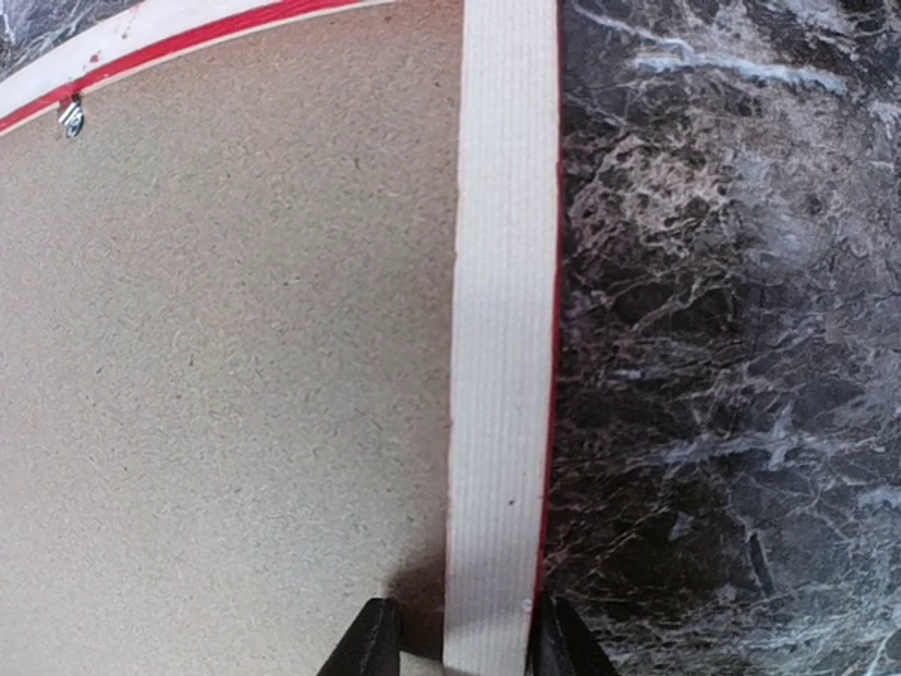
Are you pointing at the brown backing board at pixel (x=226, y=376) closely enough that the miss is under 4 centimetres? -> No.
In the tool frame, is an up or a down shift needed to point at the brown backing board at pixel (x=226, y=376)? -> Up.
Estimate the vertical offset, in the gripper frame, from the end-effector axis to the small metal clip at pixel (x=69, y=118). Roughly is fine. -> 11 centimetres up.
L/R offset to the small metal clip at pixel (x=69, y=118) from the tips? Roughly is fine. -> 12 centimetres left.
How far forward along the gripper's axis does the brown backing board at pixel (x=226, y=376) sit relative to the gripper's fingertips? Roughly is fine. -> 3 centimetres.
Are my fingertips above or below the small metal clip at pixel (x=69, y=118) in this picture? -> Below.
